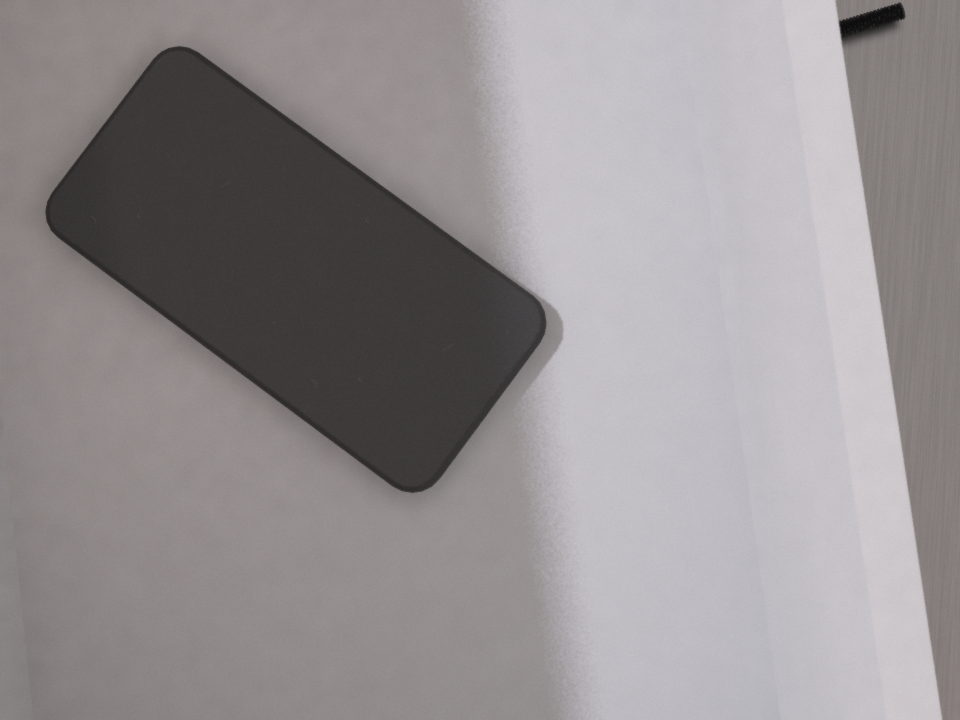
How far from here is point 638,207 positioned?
63.4 centimetres

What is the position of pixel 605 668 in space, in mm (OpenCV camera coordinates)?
(40, 98, 620)

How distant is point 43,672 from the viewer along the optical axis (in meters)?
0.627

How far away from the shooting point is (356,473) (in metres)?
0.629

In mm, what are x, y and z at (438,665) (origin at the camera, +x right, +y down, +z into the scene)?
(-13, 98, 622)

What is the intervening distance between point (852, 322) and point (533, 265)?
0.232 meters

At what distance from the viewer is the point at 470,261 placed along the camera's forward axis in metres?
0.626

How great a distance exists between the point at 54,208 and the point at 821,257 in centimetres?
30.7

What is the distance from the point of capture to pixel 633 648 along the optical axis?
2.036 ft

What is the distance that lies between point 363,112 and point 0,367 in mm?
145

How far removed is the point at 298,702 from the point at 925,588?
8.02 inches

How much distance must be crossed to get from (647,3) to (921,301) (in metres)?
0.132

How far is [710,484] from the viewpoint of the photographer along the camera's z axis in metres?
0.624

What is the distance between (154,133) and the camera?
24.98 inches

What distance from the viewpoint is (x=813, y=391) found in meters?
0.447

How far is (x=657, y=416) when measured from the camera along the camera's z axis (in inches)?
24.69

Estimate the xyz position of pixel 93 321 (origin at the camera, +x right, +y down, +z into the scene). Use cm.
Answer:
(-12.7, -1.3, 63.8)

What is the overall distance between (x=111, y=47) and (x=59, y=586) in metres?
0.178
